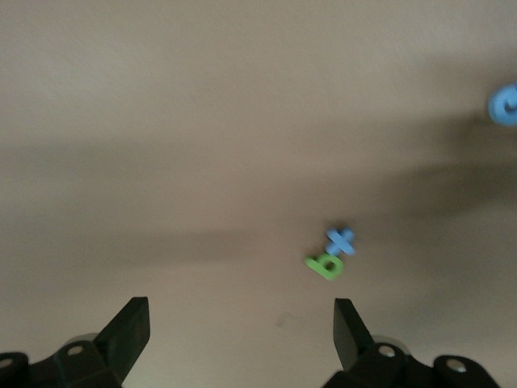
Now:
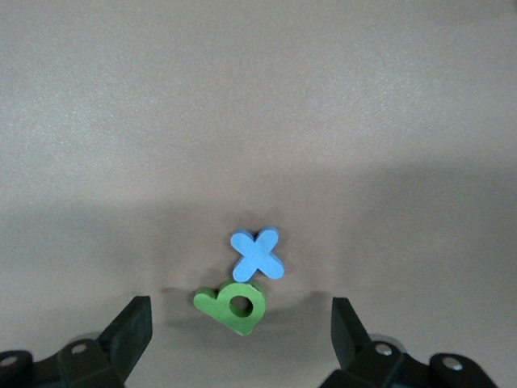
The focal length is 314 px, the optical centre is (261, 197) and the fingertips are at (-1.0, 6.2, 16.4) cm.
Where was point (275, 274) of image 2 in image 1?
[349, 252]
